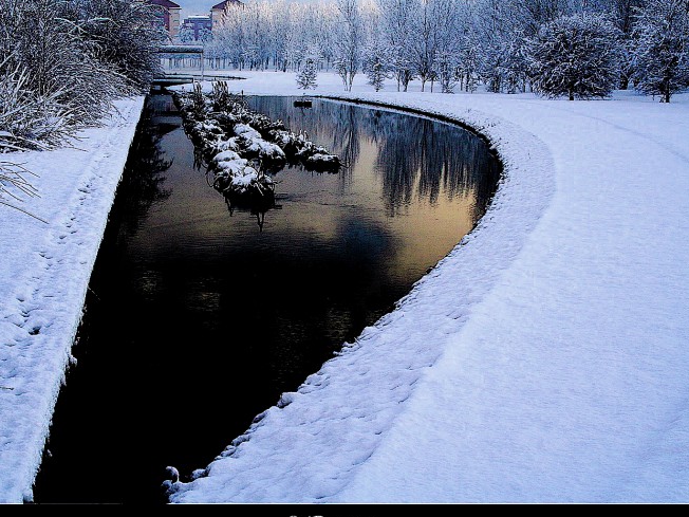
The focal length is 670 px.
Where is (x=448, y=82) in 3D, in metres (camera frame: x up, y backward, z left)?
(11.88, -45.11, -7.04)

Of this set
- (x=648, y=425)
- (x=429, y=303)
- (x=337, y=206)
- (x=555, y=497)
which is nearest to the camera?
(x=555, y=497)

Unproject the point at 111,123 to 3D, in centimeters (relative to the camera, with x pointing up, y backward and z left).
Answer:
(433, -2095, 745)

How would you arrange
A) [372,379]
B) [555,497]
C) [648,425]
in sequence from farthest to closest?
[372,379] > [648,425] > [555,497]

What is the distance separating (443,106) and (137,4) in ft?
48.2

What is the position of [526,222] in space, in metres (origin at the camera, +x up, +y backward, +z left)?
(0.51, -9.46, -2.56)

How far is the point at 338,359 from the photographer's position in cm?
586

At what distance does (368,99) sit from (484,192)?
26952 mm

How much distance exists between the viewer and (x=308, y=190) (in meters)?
13.8

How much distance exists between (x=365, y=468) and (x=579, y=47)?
33657mm

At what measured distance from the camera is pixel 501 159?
17.4 meters

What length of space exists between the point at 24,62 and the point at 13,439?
13.0 meters

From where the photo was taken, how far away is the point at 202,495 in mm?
3908

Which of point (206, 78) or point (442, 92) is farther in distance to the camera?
point (206, 78)

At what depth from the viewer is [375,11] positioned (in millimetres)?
61703

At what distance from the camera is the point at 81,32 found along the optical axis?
72.6ft

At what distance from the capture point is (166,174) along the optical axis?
1541 cm

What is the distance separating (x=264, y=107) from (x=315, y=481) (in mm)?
32345

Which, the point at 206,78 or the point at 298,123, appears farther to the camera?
the point at 206,78

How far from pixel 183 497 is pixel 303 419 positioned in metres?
1.08

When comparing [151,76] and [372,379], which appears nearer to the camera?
[372,379]

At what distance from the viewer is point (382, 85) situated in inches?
1916

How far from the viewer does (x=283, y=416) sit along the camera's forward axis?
192 inches
